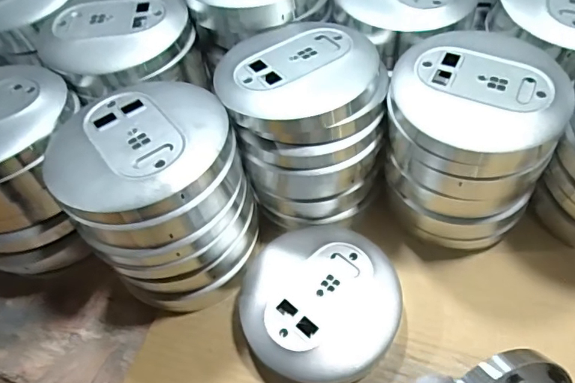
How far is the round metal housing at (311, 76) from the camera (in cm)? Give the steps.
Edge pixels: (213, 83), (388, 83)
Real size ≈ 15.2 cm
Size in pixels = 388 - 213 = 175 px
Focal length ≈ 460 px
Distance from the camera = focal length · real size / size in pixels = 460 · 15.2 / 175 = 40.0 cm
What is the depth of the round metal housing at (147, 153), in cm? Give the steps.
Edge pixels: (45, 153), (229, 152)
Real size ≈ 14.0 cm
Size in pixels = √((229 - 45)² + (153 - 152)²) = 184 px
Distance from the camera = focal length · real size / size in pixels = 460 · 14.0 / 184 = 35.0 cm
